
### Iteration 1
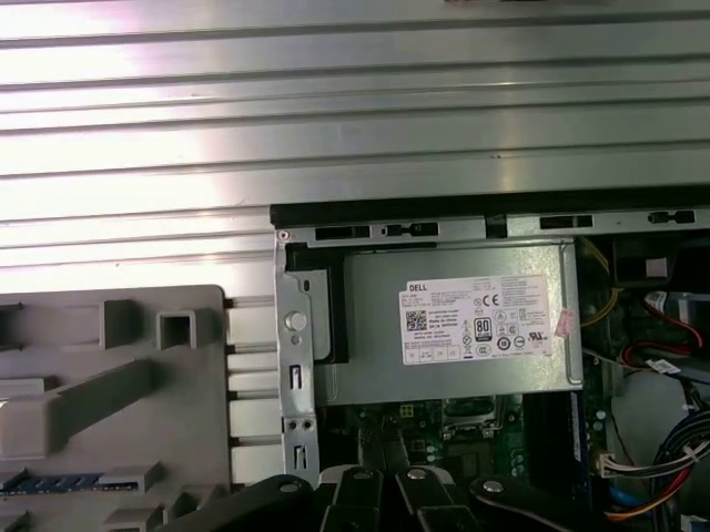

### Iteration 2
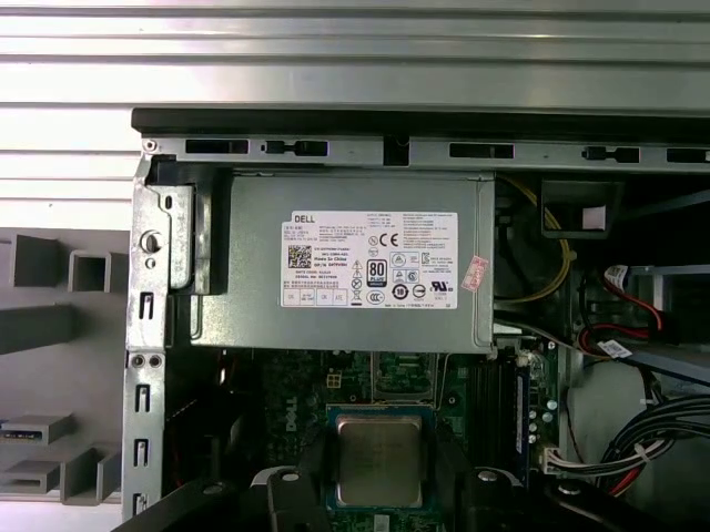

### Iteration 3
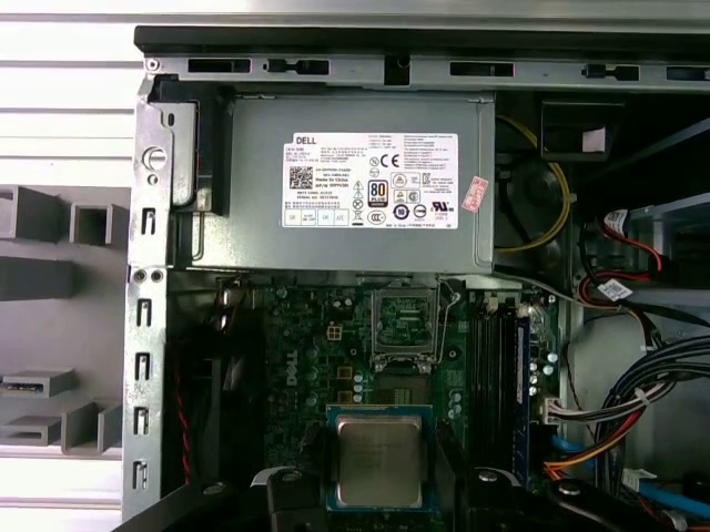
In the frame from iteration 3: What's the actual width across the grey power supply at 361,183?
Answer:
Approximately 10.5 cm.

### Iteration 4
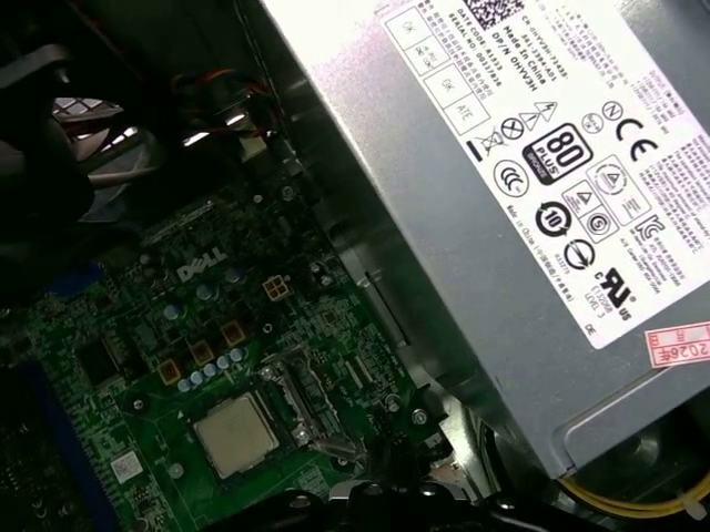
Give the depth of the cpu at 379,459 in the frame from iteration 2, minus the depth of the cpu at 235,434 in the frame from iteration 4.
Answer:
-6.1 cm.
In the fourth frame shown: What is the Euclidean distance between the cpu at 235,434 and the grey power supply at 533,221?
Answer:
Approximately 18.0 cm.
